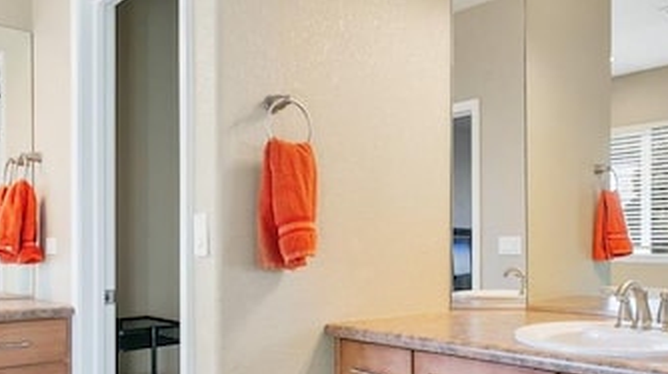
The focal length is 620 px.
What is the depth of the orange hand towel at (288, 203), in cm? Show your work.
Endpoints: (288, 140), (288, 269)
True size ≈ 33.9 cm
Size in the image = 269 − 140 = 129 px
Distance from the camera = focal length × true size ÷ size in the image = 620 × 33.9 ÷ 129 = 162.9 cm
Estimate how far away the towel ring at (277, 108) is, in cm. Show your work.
Endpoints: (263, 99), (314, 132)
True size ≈ 16.5 cm
Size in the image = √((314 − 263)² + (132 − 99)²) = 61 px
Distance from the camera = focal length × true size ÷ size in the image = 620 × 16.5 ÷ 61 = 167.7 cm
